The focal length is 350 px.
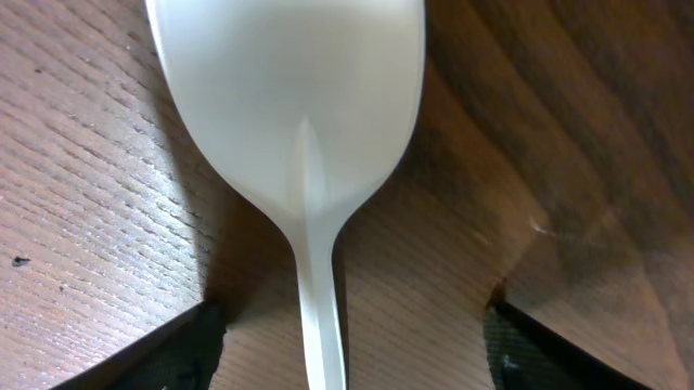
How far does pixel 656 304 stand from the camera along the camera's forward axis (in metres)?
0.094

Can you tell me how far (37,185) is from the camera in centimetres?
7.3

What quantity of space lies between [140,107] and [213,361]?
2.60 inches

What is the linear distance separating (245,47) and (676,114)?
0.078 m

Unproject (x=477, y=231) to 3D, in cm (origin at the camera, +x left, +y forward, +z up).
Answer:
(-2.9, 8.0, -0.8)

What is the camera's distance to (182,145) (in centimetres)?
6.9

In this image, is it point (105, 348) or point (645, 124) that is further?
point (105, 348)

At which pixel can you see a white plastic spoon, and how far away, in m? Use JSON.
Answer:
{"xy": [293, 141], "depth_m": 0.060}

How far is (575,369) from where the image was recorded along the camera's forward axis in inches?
2.30

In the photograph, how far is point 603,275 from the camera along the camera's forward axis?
0.088m

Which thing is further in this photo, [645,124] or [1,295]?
[1,295]

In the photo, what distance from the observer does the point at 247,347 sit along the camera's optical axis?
0.103 metres

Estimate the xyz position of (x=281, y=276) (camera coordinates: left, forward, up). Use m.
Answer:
(0.017, 0.088, -0.020)

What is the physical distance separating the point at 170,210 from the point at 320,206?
0.035 m

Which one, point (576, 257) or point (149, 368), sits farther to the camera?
point (576, 257)

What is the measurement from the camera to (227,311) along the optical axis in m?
0.095

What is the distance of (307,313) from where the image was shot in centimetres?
9.2

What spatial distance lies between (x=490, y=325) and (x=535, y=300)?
15mm
